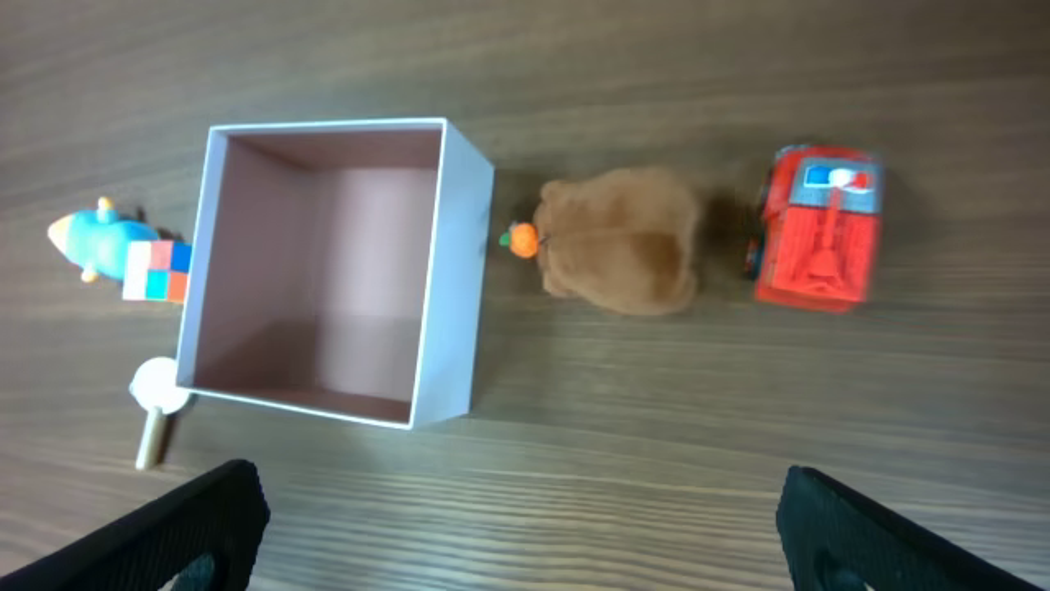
(1) To set a cup down as far from the two-by-two puzzle cube seen at (x=158, y=256) as possible, which side of the image should it go on, right or left?
Solution: Right.
(2) If the photo were rotated 360 degrees, which side would the two-by-two puzzle cube seen at (x=158, y=256) end up on, right or left?
Solution: Left.
(3) Counting the brown plush toy seen at (x=611, y=230) and the red toy seen at (x=814, y=248), how many lie further right in the image than the red toy seen at (x=814, y=248): one or none?
Solution: None.
(4) A robot reported the two-by-two puzzle cube seen at (x=158, y=256) as the more distant object compared with the red toy seen at (x=814, y=248). Was that report accurate?
Solution: Yes.
(5) Quick one: tapping the brown plush toy seen at (x=611, y=230) to move it nearer the red toy seen at (x=814, y=248). left or right side, as seen in the image?
Solution: Left.
